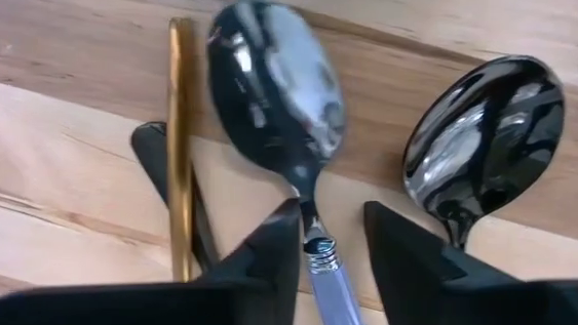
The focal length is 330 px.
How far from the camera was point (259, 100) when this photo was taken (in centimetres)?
8.3

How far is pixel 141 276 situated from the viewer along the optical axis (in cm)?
13.4

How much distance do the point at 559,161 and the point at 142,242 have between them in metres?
0.140

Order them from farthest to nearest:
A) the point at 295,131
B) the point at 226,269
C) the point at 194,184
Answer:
the point at 194,184, the point at 295,131, the point at 226,269

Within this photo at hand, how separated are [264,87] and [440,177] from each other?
0.051 meters

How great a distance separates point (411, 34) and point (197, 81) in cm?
6.0

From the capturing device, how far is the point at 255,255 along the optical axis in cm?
6.8

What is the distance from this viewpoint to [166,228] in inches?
4.80

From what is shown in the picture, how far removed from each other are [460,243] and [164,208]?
98 millimetres

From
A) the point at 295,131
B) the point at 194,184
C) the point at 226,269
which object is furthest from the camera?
the point at 194,184

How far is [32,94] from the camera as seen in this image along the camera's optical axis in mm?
107

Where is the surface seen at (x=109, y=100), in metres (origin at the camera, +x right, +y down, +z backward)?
(-0.055, -0.019, -0.104)

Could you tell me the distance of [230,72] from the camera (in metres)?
0.082

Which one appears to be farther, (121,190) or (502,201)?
(121,190)

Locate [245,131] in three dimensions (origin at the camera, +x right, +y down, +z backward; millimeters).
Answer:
(-11, -8, -88)

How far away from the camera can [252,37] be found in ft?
0.256

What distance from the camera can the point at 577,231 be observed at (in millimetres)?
99

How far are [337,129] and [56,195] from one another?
0.104 meters

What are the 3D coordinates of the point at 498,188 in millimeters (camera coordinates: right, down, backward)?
(55, 7, -84)

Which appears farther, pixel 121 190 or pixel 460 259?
pixel 121 190

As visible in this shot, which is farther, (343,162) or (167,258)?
(167,258)

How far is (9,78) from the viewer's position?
0.347 feet

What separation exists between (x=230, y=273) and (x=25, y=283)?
0.133 meters
